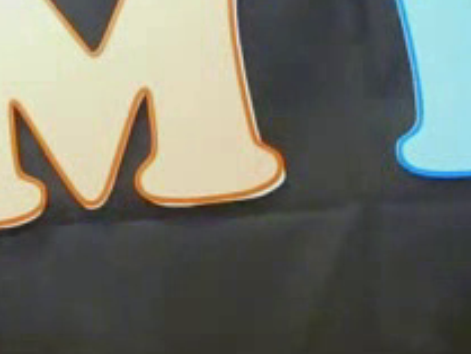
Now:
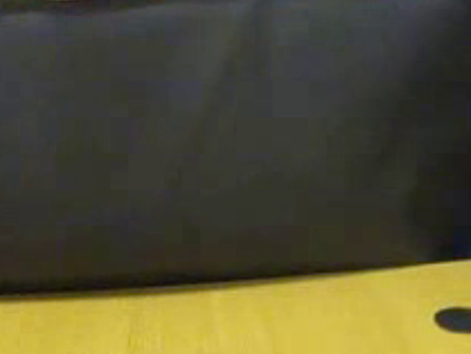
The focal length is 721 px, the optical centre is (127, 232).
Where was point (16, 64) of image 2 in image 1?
[132, 267]
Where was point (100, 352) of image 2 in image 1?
out of view
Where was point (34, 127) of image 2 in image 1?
[150, 327]
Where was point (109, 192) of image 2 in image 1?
out of view
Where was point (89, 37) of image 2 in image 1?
[202, 242]
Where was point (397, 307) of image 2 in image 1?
out of view
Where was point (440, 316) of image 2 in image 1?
out of view
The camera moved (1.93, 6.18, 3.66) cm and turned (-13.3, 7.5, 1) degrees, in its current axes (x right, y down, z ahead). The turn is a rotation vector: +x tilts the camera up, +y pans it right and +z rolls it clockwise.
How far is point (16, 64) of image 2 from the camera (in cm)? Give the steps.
Same point in image 1: (132, 267)
Lens distortion: too large to triangulate
Estimated depth ≈ 73.4 cm
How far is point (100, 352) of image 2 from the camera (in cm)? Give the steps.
Same point in image 1: out of view, so can't triangulate
Estimated depth ≈ 68.6 cm
